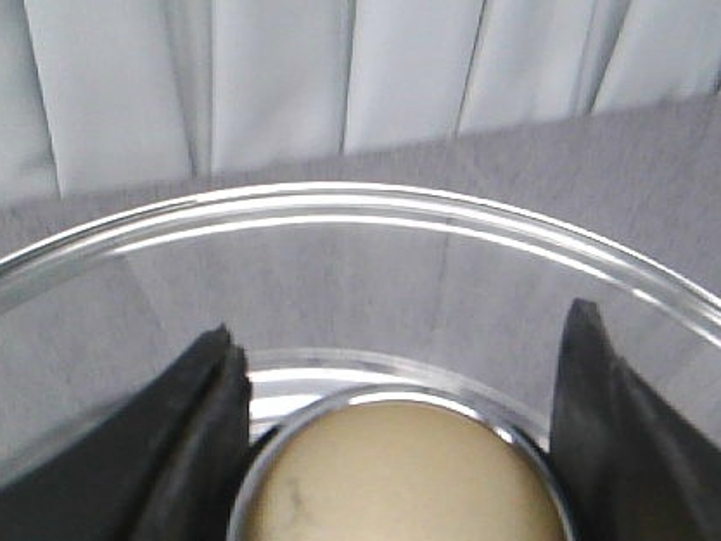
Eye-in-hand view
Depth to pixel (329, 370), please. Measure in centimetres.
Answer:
21 centimeters.
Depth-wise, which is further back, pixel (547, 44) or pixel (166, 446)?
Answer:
Pixel (547, 44).
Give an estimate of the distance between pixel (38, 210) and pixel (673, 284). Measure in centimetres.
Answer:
44 centimeters.
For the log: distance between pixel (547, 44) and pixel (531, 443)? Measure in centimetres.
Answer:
55 centimeters.
